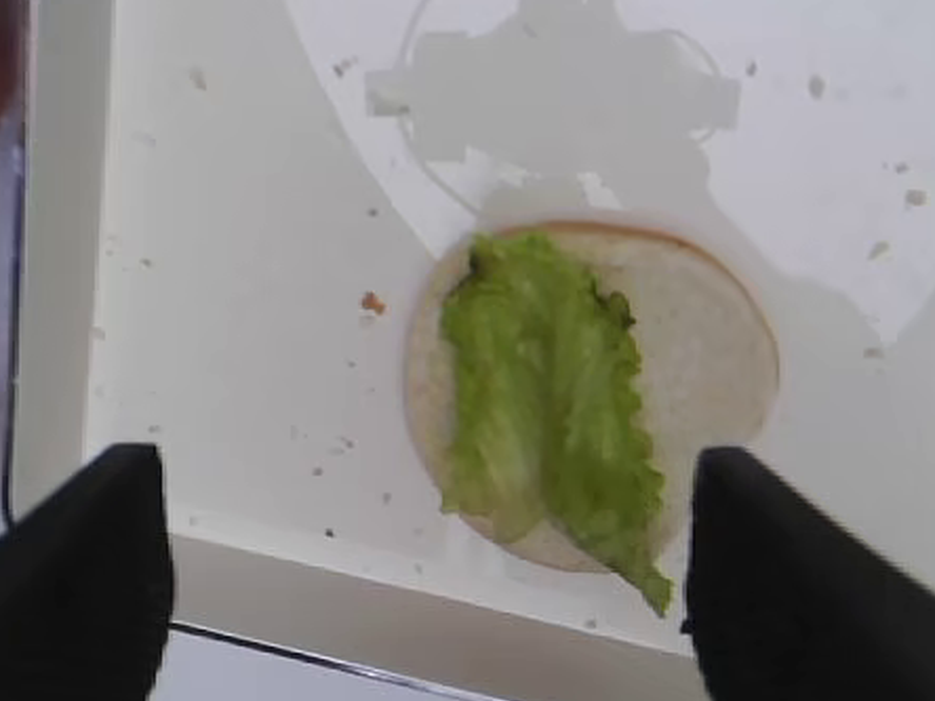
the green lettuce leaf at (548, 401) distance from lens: 236 millimetres
